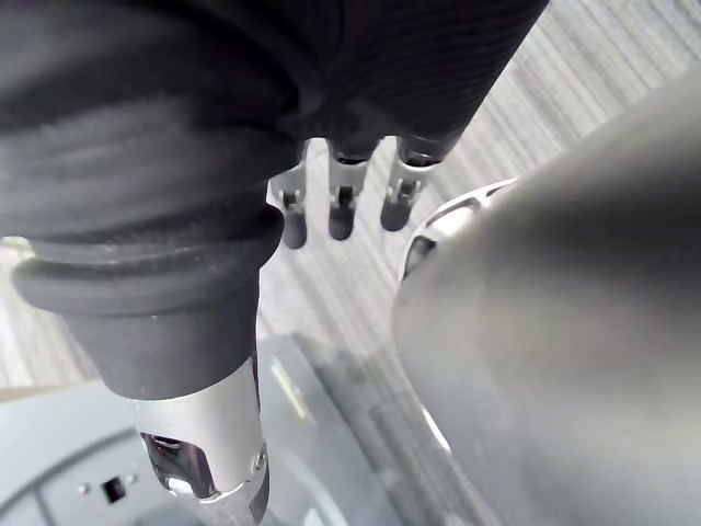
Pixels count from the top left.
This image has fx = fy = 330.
Checking: how far is the spot at pixel (519, 239) from my camera right now?
[a] 10.0 centimeters
[b] 5.0 centimeters
Answer: a
farther from camera: the spot at pixel (525, 231) or the spot at pixel (214, 469)?
[a] the spot at pixel (214, 469)
[b] the spot at pixel (525, 231)
Answer: b
How far is the spot at pixel (276, 88) located from the spot at pixel (661, 272)?
[a] 35.9 centimeters
[b] 7.5 centimeters
[c] 3.4 centimeters
[d] 16.4 centimeters
Answer: b
Can you tell how far the spot at pixel (33, 489) is from the camera?
[a] 43.9 centimeters
[b] 21.1 centimeters
[c] 14.6 centimeters
[d] 30.4 centimeters
Answer: b
The spot at pixel (661, 272) — depth?
[a] 6.2 centimeters
[b] 11.8 centimeters
Answer: a
Compute the depth of the spot at pixel (276, 88) in camera coordinates.
[a] 16.6 centimeters
[b] 4.4 centimeters
[c] 8.5 centimeters
[d] 2.2 centimeters
Answer: b
Less than 30 centimeters from the camera: is that where the spot at pixel (299, 299) is?
[a] Yes
[b] No
Answer: b
Distance, the spot at pixel (525, 231) to the spot at pixel (519, 239), in cm?
Answer: 0.3 centimeters.
